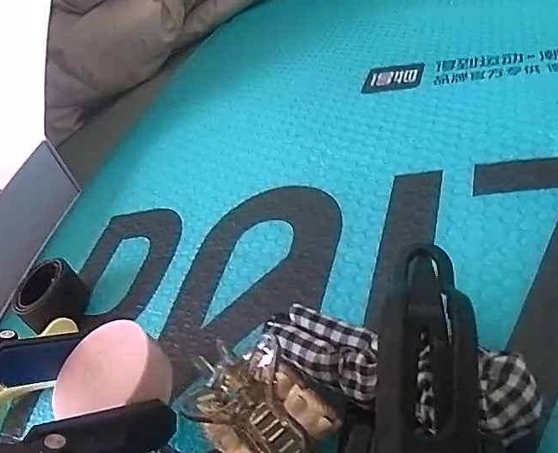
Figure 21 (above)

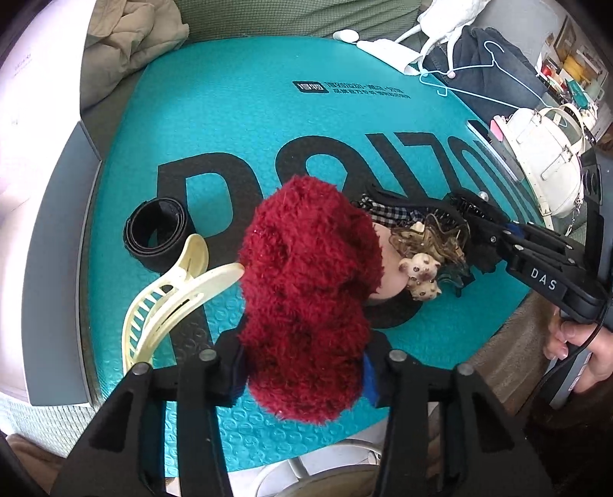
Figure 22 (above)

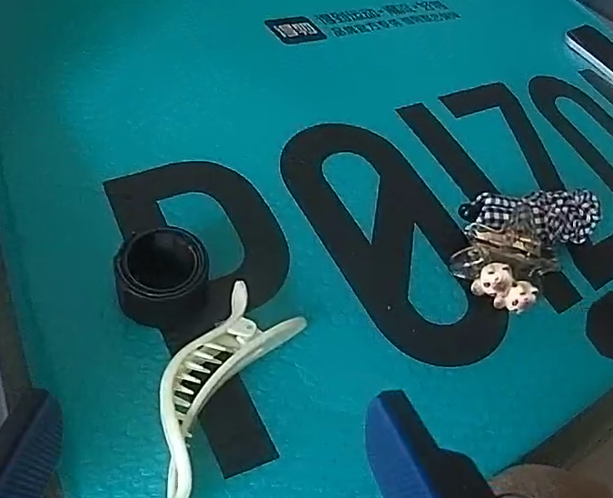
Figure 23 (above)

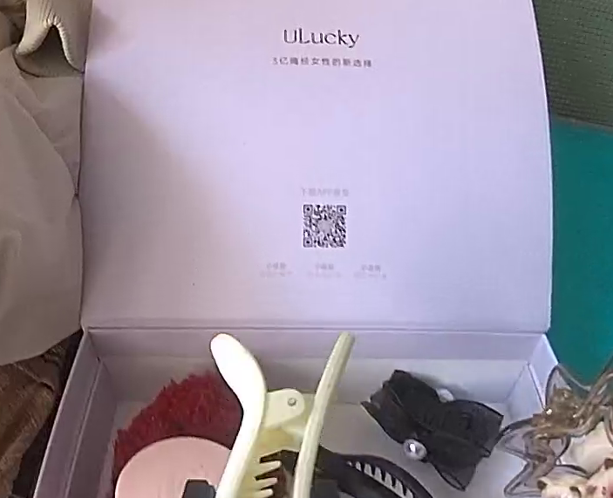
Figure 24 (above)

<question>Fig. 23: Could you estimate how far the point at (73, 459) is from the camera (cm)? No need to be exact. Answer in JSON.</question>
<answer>{"answer_cm": 21}</answer>
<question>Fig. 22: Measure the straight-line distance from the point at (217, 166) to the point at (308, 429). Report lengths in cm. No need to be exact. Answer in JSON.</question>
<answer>{"answer_cm": 19}</answer>
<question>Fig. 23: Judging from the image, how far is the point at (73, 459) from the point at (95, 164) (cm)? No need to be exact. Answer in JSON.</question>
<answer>{"answer_cm": 17}</answer>
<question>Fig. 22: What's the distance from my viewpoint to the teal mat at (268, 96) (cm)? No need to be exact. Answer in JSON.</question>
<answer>{"answer_cm": 23}</answer>
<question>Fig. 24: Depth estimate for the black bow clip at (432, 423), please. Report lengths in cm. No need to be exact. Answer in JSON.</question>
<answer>{"answer_cm": 24}</answer>
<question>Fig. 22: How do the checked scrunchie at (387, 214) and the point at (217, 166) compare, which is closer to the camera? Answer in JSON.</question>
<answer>{"answer": "checked scrunchie at (387, 214)"}</answer>
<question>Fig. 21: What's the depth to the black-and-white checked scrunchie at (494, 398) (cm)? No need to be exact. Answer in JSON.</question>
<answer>{"answer_cm": 13}</answer>
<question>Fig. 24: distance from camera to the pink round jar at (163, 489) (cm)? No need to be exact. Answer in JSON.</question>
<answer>{"answer_cm": 17}</answer>
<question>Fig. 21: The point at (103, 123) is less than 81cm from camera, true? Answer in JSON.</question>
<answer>{"answer": true}</answer>
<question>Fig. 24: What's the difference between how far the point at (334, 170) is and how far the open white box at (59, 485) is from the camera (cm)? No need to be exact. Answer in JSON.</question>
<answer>{"answer_cm": 5}</answer>
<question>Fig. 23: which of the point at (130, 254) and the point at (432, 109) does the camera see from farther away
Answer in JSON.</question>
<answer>{"answer": "point at (432, 109)"}</answer>
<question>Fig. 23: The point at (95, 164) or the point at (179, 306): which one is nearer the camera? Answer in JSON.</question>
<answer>{"answer": "point at (179, 306)"}</answer>
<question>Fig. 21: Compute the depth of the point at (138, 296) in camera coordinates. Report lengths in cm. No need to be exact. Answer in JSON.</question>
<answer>{"answer_cm": 28}</answer>
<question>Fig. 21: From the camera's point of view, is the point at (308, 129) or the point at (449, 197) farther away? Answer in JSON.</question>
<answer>{"answer": "point at (308, 129)"}</answer>
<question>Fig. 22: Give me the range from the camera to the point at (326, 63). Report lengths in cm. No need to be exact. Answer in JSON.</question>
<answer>{"answer_cm": 31}</answer>
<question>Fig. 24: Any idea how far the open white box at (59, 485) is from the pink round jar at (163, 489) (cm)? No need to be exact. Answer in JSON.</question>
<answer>{"answer_cm": 6}</answer>
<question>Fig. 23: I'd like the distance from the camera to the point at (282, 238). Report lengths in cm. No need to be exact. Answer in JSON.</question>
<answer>{"answer_cm": 30}</answer>
